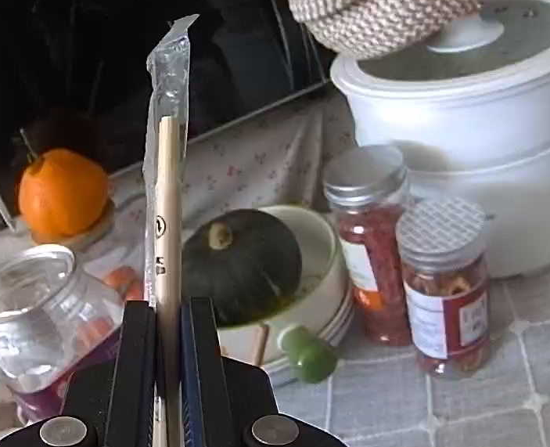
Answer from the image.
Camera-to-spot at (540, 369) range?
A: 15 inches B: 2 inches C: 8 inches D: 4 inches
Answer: A
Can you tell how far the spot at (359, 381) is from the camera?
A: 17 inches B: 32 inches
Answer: A
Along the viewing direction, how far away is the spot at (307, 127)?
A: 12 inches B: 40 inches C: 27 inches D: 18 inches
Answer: C
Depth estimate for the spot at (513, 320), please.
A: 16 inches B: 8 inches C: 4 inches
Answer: A
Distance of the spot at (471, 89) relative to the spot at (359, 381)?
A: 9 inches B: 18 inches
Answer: A
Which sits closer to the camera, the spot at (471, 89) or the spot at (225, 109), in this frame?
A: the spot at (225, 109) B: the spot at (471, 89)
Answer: B
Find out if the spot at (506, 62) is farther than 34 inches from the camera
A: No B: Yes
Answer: A
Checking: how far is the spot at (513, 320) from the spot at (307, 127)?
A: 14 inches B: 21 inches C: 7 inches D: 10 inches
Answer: A
